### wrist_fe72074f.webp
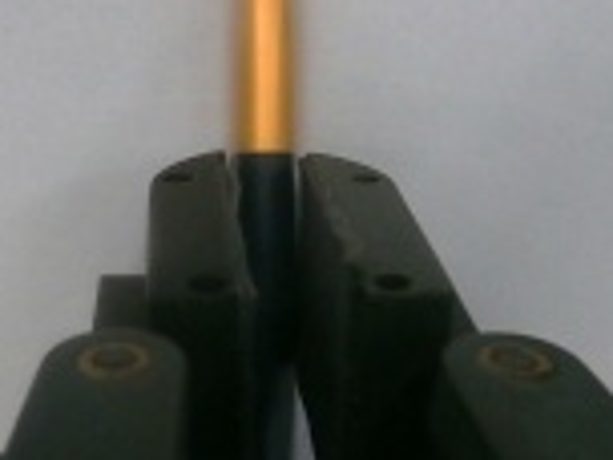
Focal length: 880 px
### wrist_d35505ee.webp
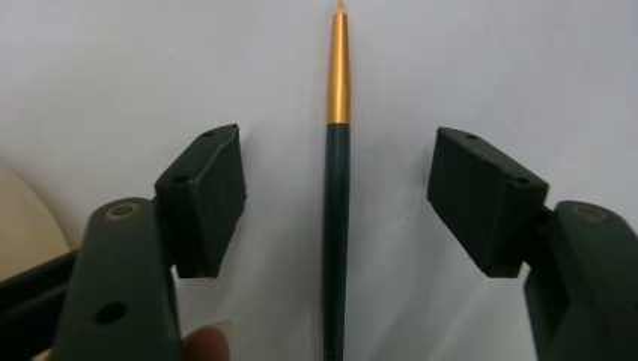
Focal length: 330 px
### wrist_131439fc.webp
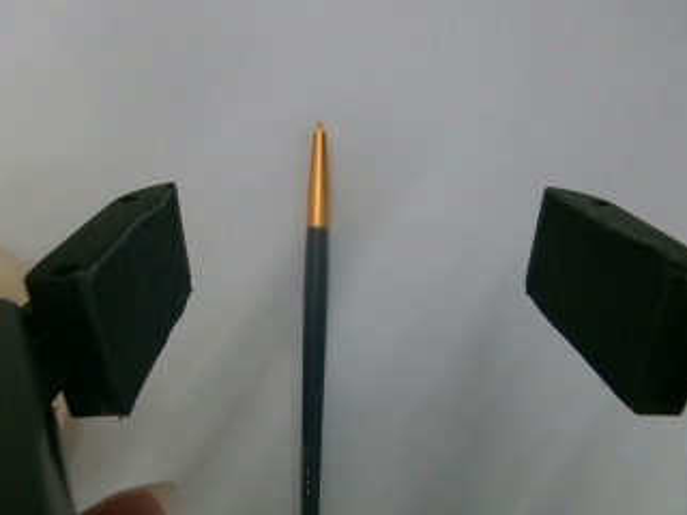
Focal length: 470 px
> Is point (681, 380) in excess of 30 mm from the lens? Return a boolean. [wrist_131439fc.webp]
True
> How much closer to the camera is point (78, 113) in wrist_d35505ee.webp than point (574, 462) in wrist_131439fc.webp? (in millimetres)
53 mm.
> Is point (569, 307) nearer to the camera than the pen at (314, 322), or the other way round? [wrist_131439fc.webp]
Point (569, 307).
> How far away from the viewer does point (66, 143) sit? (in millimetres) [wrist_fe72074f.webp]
105 mm.
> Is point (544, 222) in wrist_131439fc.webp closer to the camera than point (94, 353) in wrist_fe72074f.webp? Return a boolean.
False
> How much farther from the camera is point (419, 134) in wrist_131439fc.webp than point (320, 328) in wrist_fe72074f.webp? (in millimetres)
86 mm.
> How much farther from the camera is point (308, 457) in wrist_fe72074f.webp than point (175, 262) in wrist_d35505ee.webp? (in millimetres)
30 mm.
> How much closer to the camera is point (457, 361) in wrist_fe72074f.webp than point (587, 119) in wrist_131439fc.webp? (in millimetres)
103 mm.
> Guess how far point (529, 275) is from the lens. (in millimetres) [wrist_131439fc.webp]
109 mm.
